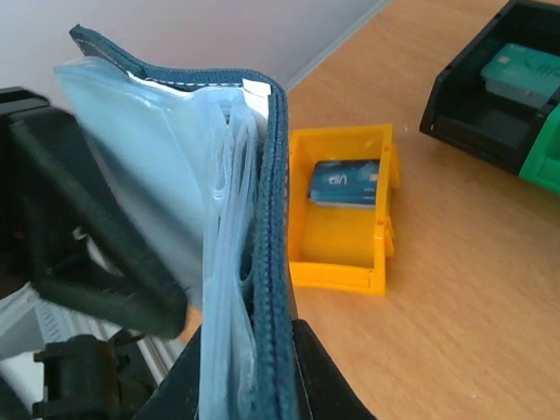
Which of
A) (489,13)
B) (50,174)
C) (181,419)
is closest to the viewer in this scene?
(181,419)

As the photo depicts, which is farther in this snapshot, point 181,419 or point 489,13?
point 489,13

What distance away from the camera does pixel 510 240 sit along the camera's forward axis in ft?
1.458

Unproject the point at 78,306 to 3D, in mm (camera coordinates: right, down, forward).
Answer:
(-65, 31, 134)

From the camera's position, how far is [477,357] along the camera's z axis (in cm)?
40.4

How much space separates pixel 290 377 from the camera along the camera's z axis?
6.5cm

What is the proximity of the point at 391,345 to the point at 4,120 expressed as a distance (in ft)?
1.315

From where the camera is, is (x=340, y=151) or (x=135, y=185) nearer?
(x=135, y=185)

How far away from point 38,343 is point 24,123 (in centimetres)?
58.6

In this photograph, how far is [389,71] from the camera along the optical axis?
617 mm

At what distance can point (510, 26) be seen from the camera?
0.508 metres

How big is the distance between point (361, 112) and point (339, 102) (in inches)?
1.58

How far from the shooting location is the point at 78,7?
48.6 cm

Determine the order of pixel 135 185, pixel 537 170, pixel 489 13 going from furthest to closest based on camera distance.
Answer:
1. pixel 489 13
2. pixel 537 170
3. pixel 135 185

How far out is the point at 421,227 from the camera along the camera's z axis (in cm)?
48.4

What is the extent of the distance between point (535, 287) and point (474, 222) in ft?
0.276

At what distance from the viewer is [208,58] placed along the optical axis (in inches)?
24.92

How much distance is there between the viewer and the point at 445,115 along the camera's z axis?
50.4cm

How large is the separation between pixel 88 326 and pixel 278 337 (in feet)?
1.930

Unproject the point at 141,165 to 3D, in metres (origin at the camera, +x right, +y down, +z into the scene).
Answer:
(-0.045, -0.014, 0.134)

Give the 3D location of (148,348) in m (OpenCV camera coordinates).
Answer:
(-0.163, 0.172, 0.526)

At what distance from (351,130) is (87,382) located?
1.222 feet

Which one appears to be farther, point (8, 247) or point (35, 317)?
point (35, 317)
